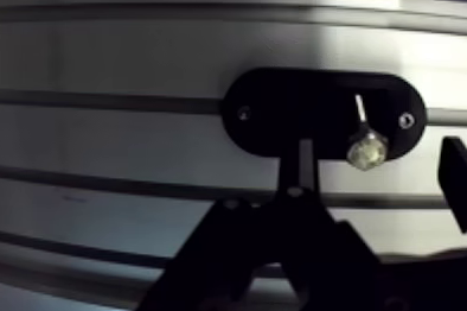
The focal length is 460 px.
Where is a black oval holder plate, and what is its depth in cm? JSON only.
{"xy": [286, 105], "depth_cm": 22.4}
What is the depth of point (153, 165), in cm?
24.4
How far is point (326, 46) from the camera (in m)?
0.230
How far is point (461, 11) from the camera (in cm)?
22.6
